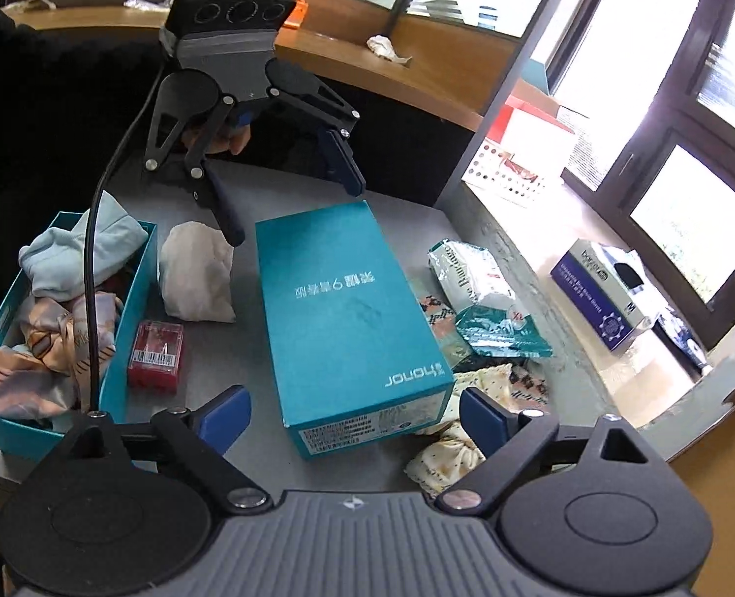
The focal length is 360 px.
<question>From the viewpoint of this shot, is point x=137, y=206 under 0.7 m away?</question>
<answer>Yes.</answer>
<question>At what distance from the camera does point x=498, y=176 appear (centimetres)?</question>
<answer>54.3 cm.</answer>
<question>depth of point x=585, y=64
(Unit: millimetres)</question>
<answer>1199 mm.</answer>
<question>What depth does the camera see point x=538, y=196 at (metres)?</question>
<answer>0.585 m.</answer>
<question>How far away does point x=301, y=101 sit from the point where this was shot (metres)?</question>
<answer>0.248 m.</answer>
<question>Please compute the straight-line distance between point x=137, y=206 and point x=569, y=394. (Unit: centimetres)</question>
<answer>47.1 cm.</answer>
